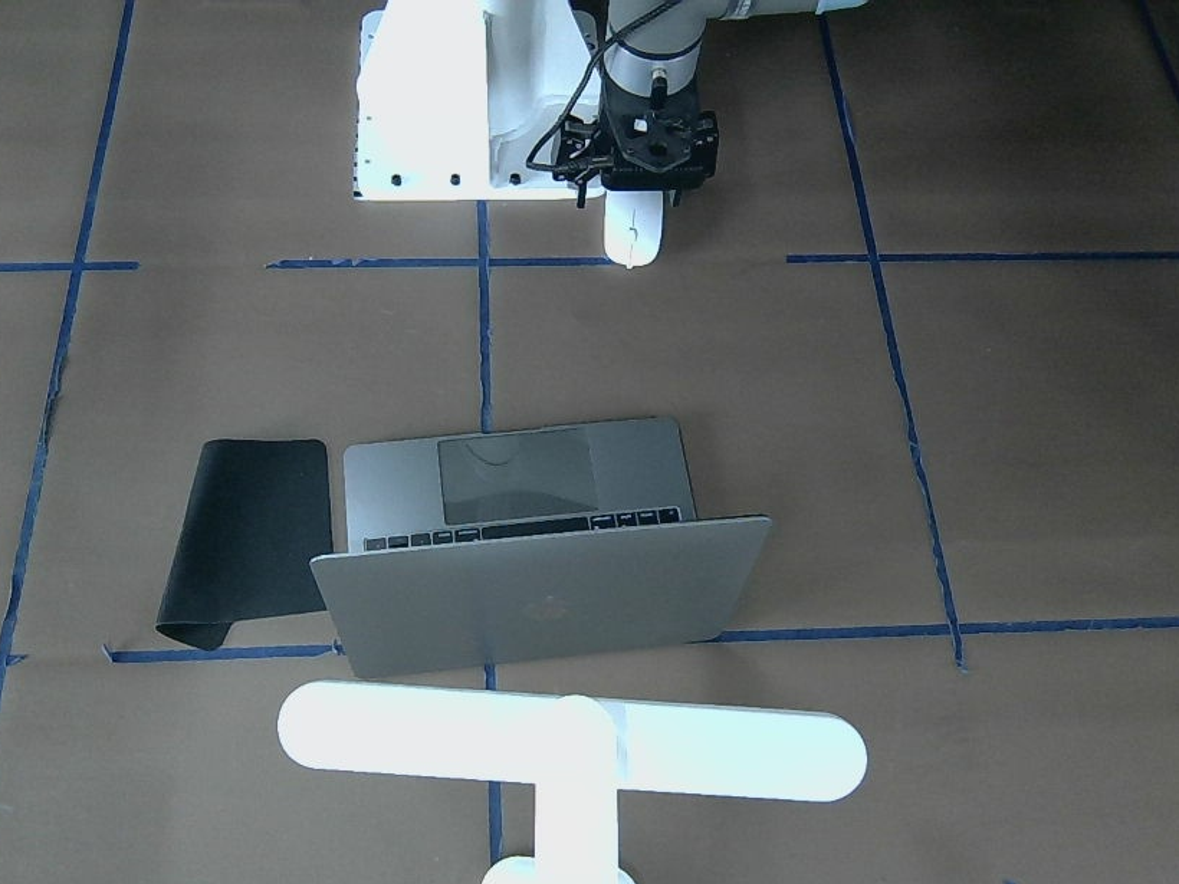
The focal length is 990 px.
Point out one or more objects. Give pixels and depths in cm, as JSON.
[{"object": "grey laptop", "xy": [528, 549], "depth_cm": 65.3}]
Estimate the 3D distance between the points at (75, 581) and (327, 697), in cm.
48.5
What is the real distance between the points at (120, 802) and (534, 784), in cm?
47.9
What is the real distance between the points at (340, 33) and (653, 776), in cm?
98.7
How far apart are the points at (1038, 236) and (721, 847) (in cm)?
72.7
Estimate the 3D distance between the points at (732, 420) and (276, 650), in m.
0.460
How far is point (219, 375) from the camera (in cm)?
93.0
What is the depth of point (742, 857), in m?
0.775
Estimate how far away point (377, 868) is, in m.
0.757
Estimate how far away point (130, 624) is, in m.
0.826
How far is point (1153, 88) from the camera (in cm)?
113.9
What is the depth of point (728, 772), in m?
0.462
